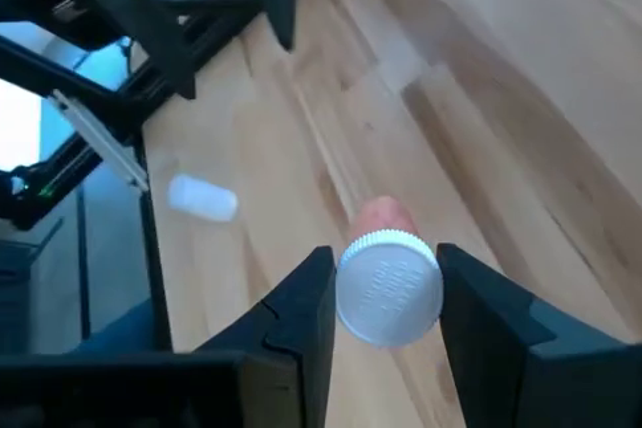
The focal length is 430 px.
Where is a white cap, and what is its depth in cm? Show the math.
Location: (389, 286)
Edge pixels: (389, 229), (389, 345)
Size in pixels = 345 − 229 = 116 px
Physical size ≈ 2.7 cm
Distance = focal length × physical size ÷ size in pixels = 430 × 2.7 ÷ 116 = 10.0 cm
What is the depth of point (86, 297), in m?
1.971
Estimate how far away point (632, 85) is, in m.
0.272
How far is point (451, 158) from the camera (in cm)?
32.4
